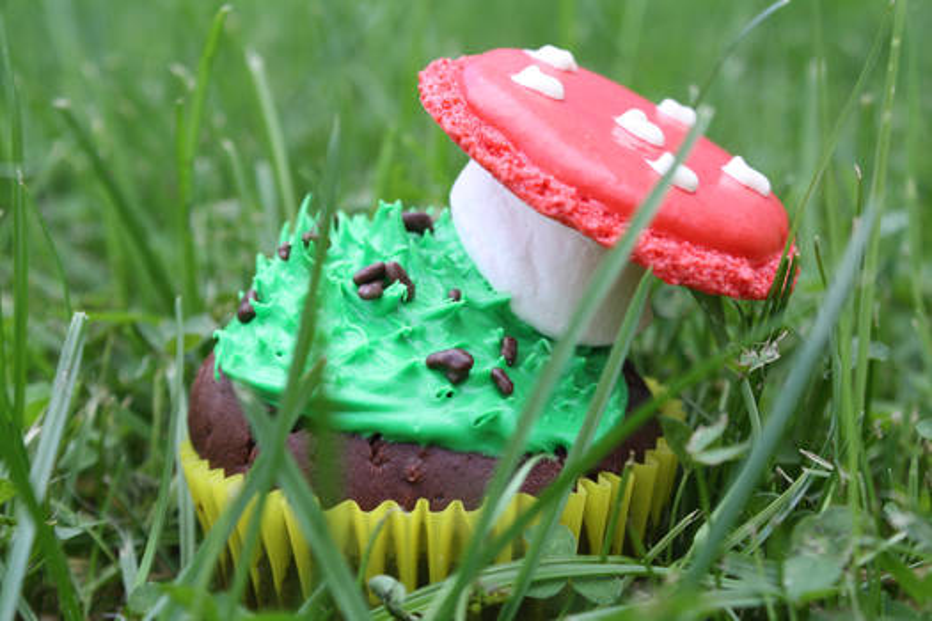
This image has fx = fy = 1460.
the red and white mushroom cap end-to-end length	5.2cm
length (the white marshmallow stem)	3.0cm
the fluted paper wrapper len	6.2cm
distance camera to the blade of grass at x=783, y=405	15.9cm
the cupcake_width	6.3cm
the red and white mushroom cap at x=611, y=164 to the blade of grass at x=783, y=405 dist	4.3cm
